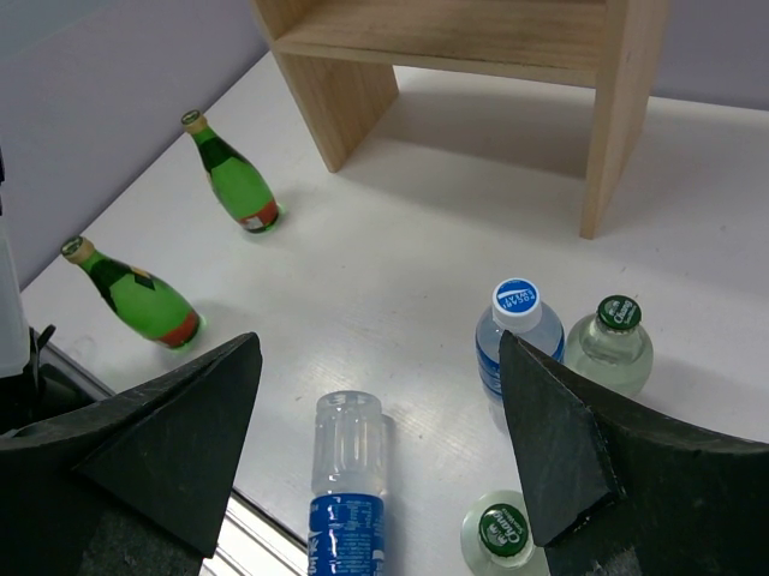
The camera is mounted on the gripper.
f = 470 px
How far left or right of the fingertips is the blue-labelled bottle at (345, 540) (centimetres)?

Roughly 3 centimetres to the left.

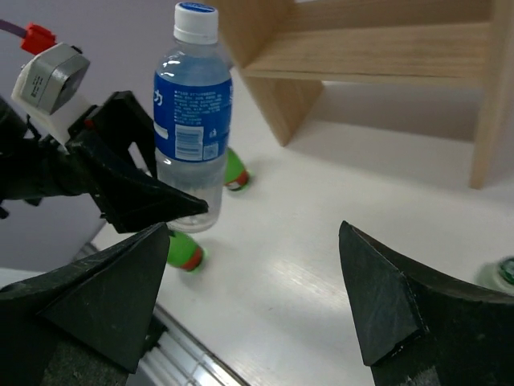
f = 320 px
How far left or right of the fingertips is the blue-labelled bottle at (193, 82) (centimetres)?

Roughly 5 centimetres to the left.

